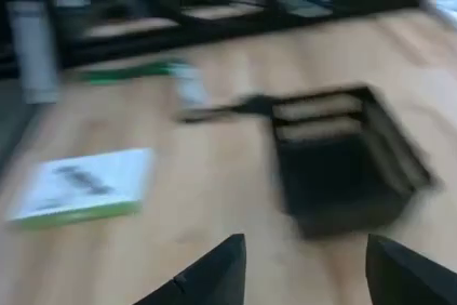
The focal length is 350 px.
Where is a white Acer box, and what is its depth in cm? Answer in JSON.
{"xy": [82, 188], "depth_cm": 33.7}
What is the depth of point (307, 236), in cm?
27.5
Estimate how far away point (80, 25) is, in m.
0.605
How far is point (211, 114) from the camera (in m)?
0.437
